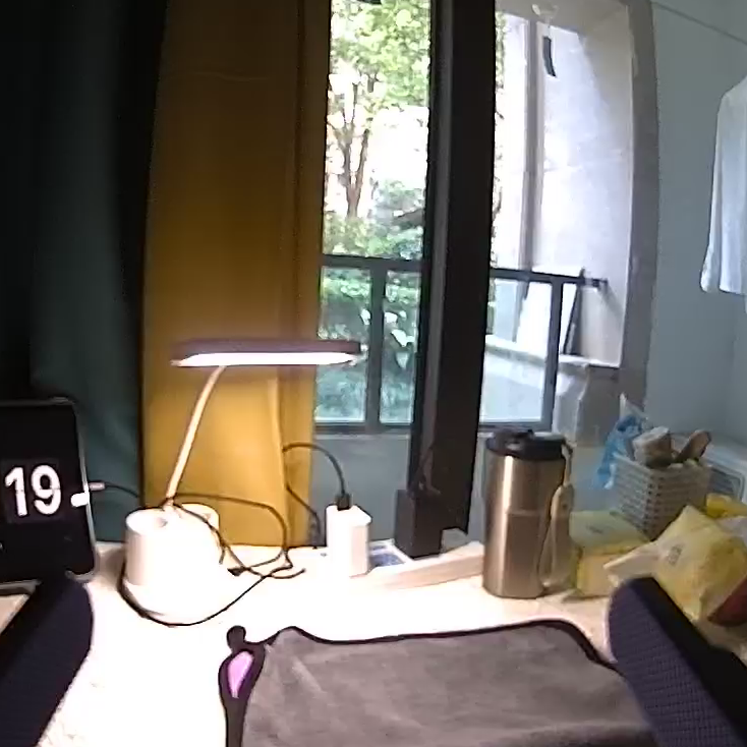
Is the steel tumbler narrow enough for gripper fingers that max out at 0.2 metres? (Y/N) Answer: Y
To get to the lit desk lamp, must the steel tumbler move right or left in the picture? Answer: left
